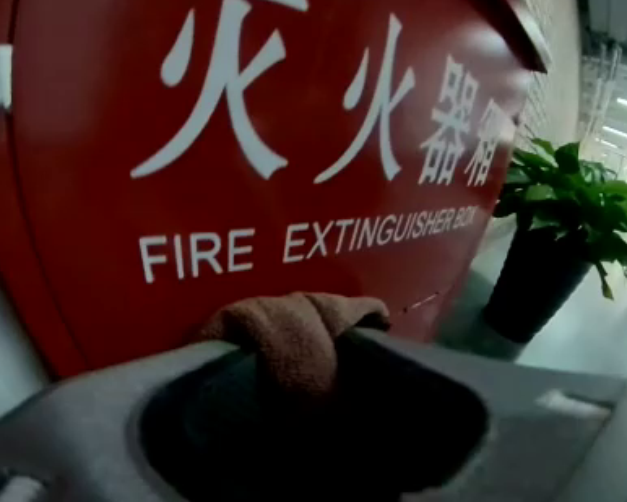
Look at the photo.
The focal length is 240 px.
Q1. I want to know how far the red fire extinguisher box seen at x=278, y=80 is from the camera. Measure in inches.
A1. 2.4 inches.

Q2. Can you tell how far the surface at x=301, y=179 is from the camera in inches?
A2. 3.4 inches.

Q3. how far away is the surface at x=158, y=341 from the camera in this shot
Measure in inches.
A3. 3.6 inches.

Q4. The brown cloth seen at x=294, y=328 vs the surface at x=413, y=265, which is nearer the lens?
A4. The brown cloth seen at x=294, y=328.

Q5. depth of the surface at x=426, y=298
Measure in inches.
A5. 8.6 inches.

